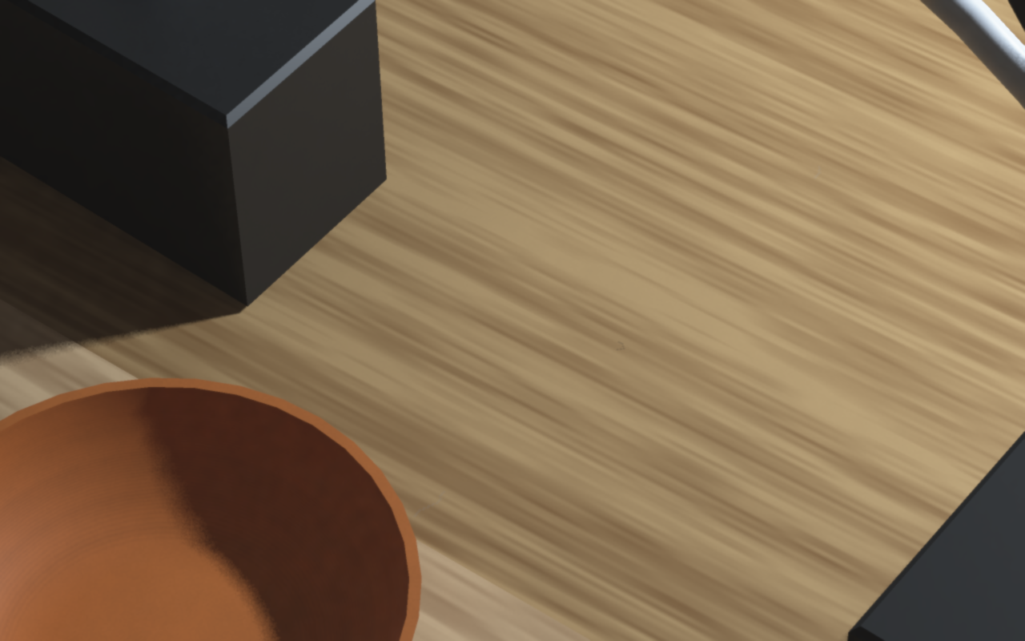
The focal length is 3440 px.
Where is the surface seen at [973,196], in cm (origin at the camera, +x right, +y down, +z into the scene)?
(12.8, -3.4, 95.3)

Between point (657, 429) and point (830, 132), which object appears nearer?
point (657, 429)

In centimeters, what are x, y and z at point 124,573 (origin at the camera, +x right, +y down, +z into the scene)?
(-9.8, 6.4, 86.7)

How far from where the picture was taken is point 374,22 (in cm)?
91.1

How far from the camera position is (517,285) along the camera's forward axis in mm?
934

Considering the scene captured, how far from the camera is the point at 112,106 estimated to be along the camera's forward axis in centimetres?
90.7

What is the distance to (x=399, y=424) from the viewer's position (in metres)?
0.903

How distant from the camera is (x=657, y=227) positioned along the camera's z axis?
3.108 feet

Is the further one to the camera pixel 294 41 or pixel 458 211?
pixel 458 211

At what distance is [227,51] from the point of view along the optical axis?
35.08 inches

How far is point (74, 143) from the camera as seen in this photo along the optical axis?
36.74 inches

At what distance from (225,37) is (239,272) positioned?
0.066 m

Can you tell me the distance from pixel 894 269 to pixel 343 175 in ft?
0.499

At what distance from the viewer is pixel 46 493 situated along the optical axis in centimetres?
87.1

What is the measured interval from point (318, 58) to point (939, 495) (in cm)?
19.7

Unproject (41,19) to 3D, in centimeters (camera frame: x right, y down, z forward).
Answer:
(-12.4, -7.9, 90.3)

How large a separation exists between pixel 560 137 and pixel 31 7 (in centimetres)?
15.8

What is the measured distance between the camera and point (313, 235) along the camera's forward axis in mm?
939

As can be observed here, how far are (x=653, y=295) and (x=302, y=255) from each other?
0.096 meters

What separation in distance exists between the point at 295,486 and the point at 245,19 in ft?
0.410

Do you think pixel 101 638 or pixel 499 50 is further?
pixel 499 50
